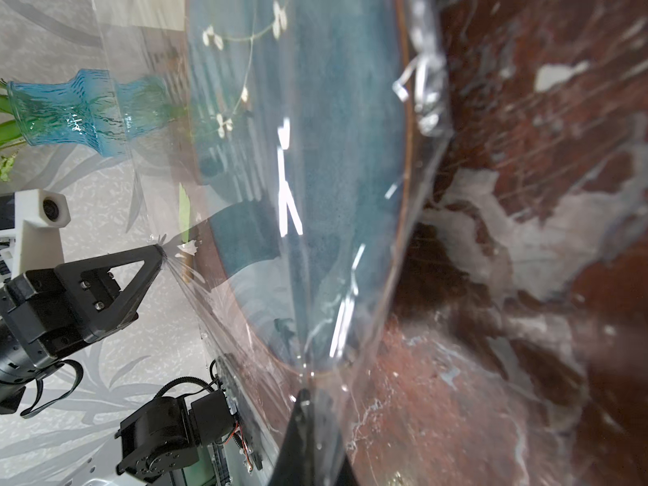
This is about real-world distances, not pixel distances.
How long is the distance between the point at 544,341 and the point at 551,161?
0.043 meters

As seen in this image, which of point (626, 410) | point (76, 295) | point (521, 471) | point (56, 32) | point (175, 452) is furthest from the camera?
point (56, 32)

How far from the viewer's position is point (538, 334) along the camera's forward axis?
76 millimetres

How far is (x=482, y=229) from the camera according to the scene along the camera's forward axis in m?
0.082

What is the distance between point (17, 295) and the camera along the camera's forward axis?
0.193 metres

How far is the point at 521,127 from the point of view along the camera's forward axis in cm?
7.0

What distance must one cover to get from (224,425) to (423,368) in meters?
0.408

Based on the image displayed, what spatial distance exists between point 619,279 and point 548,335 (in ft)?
0.066

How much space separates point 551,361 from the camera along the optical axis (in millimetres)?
75

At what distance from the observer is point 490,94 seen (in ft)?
0.242

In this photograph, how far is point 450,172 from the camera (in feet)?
0.284

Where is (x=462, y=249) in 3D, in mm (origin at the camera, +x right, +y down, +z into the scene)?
(43, 2, 88)

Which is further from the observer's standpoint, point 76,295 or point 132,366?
point 132,366

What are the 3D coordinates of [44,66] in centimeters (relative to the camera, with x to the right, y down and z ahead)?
(-51.9, -30.5, 48.1)

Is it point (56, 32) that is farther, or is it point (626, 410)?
point (56, 32)

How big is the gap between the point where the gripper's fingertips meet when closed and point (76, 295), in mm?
241

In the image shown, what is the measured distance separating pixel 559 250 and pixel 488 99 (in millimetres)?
40

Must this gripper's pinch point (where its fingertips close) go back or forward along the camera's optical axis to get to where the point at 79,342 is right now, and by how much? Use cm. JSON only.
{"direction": "forward", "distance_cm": 12.5}

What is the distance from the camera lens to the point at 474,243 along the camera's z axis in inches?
3.34

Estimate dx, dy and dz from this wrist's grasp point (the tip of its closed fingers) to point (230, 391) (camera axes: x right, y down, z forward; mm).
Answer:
(-144, 167, 328)

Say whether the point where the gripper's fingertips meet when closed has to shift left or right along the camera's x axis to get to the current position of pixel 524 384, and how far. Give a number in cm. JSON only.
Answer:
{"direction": "right", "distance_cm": 6.2}

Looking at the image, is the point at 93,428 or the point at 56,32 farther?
the point at 93,428

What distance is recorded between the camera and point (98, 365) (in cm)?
58.4

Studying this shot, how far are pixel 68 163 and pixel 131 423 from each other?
479 millimetres

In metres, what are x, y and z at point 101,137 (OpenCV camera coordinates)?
(-0.349, -0.154, 0.410)

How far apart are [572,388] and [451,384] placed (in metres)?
0.036

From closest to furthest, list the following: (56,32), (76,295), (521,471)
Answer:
(521,471), (76,295), (56,32)
